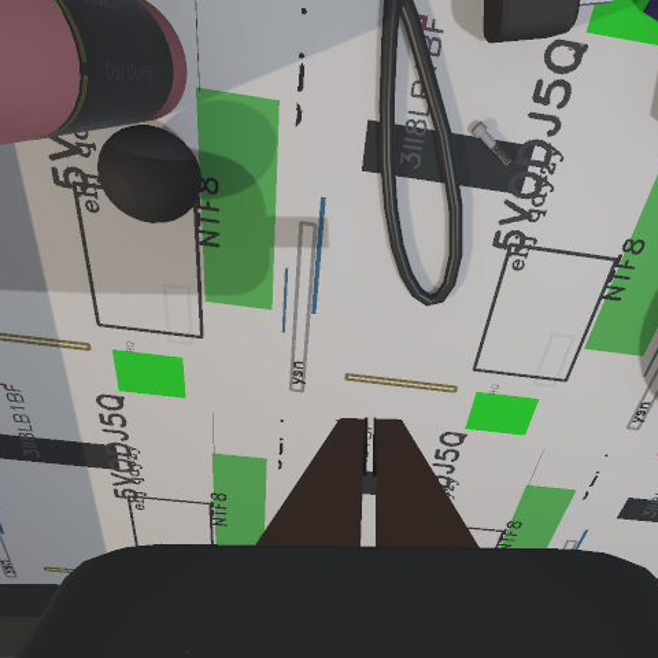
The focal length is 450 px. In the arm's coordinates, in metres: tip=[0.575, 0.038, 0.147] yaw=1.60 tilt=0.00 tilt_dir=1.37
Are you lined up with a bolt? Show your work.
Bolt: at (490, 141)
Spot straight below the gripper: (373, 259)
Error right in the picture ≈ 0.051 m
Error up in the picture ≈ 0.058 m
Picture right, in the arm's axes = (cos(yaw), sin(yaw)) = (cos(1.60), sin(1.60)) = (-0.029, 1.000)
Picture up, in the arm's axes = (-sin(yaw), cos(yaw)) = (-1.000, -0.029)
Move = error right × picture right + error up × picture up = 0.051 × (-0.029, 1.000) + 0.058 × (-1.000, -0.029) = (-0.059, 0.049) m
New position = tip + move = (0.575, 0.038) + (-0.059, 0.049) = (0.516, 0.087) m
Length of the move = √((-0.059)² + 0.049²) = 0.077 m
Lined up (within 0.02 m)? 0.077 ≥ 0.02, so no
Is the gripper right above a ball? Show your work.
Ball: at (150, 173)
Spot straight below the gripper: (373, 259)
Error right in the picture ≈ -0.088 m
Error up in the picture ≈ 0.048 m
Picture right, in the arm's axes = (cos(yaw), sin(yaw)) = (cos(1.60), sin(1.60)) = (-0.029, 1.000)
Picture up, in the arm's axes = (-sin(yaw), cos(yaw)) = (-1.000, -0.029)
Move = error right × picture right + error up × picture up = -0.088 × (-0.029, 1.000) + 0.048 × (-1.000, -0.029) = (-0.045, -0.089) m
New position = tip + move = (0.575, 0.038) + (-0.045, -0.089) = (0.530, -0.051) m
Length of the move = √((-0.045)² + (-0.089)²) = 0.100 m
Lined up (within 0.02 m)? 0.100 ≥ 0.02, so no
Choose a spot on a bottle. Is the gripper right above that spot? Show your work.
Bottle: at (54, 67)
Spot straight below the gripper: (373, 259)
Error right in the picture ≈ -0.082 m
Error up in the picture ≈ 0.081 m
Picture right, in the arm's axes = (cos(yaw), sin(yaw)) = (cos(1.60), sin(1.60)) = (-0.029, 1.000)
Picture up, in the arm's axes = (-sin(yaw), cos(yaw)) = (-1.000, -0.029)
Move = error right × picture right + error up × picture up = -0.082 × (-0.029, 1.000) + 0.081 × (-1.000, -0.029) = (-0.079, -0.084) m
New position = tip + move = (0.575, 0.038) + (-0.079, -0.084) = (0.496, -0.046) m
Length of the move = √((-0.079)² + (-0.084)²) = 0.115 m
Lined up (within 0.02 m)? 0.115 ≥ 0.02, so no
